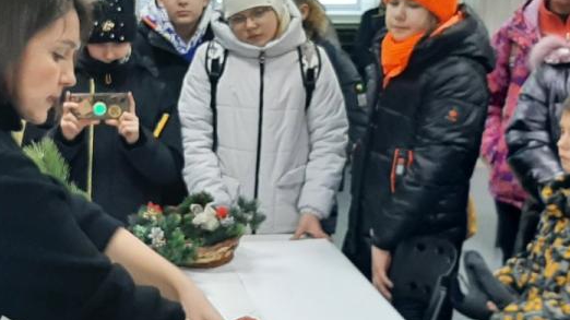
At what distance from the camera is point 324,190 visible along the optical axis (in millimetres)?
2767

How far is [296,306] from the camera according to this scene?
219 centimetres

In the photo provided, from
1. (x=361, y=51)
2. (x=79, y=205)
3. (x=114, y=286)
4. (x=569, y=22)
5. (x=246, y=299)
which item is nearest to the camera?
(x=114, y=286)

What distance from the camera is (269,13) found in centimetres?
276

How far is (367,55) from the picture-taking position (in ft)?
19.5

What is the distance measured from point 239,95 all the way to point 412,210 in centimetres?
57

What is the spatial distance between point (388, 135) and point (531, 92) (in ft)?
1.52

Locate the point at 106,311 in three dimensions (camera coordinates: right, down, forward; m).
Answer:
(-0.20, 0.17, 1.08)

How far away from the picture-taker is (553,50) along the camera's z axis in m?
3.27

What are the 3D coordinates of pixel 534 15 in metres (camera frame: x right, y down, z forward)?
(0.93, -0.54, 3.79)

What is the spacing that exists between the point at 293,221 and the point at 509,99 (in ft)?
4.26

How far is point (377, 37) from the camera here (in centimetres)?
341

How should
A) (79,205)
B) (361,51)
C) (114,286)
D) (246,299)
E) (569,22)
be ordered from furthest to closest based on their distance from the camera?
(361,51), (569,22), (246,299), (79,205), (114,286)

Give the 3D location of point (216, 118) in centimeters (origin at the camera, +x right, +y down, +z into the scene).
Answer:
(-19, -12, 278)

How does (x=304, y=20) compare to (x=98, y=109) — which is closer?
(x=98, y=109)

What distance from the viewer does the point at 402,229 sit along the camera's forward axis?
2.76 metres

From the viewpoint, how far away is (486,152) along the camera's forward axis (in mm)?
3807

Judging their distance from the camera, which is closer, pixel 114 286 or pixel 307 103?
pixel 114 286

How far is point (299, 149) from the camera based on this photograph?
9.21ft

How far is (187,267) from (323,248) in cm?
46

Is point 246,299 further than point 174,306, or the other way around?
point 246,299

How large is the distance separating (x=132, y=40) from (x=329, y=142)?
655 millimetres

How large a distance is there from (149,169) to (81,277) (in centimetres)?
164
